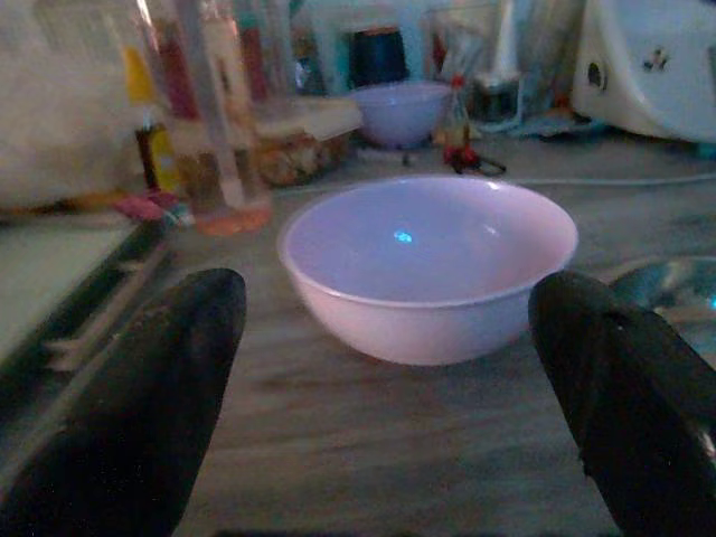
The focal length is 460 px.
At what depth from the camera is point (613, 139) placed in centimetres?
51.2

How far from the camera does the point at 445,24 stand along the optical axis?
582 millimetres

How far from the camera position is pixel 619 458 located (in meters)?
0.069

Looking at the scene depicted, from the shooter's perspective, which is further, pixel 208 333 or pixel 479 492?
pixel 479 492

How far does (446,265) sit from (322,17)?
0.461 m

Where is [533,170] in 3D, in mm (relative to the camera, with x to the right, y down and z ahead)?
(167, -99, 450)

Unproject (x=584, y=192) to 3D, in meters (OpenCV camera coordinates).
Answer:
(0.194, -0.068, 0.398)

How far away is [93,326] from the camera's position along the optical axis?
0.261 m

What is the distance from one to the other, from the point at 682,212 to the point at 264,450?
35.5 centimetres

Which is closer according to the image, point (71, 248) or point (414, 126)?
point (71, 248)

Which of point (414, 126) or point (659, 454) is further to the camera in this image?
point (414, 126)

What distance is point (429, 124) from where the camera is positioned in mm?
525

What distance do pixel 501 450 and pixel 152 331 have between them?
0.165 m

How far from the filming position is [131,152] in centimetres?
41.1

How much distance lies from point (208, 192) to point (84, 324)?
0.482 feet

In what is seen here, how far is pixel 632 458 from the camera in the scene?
67 millimetres

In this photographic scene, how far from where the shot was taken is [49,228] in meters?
0.380

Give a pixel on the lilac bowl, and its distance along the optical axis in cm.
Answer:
[427, 265], 27.6 cm
